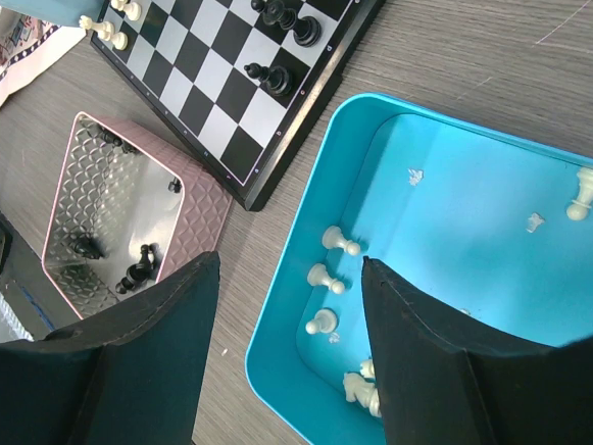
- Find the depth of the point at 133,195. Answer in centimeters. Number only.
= 39.3
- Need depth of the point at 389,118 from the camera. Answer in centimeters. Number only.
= 24.4
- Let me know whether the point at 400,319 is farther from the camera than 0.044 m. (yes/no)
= yes
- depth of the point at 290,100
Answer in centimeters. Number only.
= 26.8
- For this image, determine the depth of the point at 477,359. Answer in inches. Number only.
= 2.3
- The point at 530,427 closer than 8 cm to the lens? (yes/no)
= yes
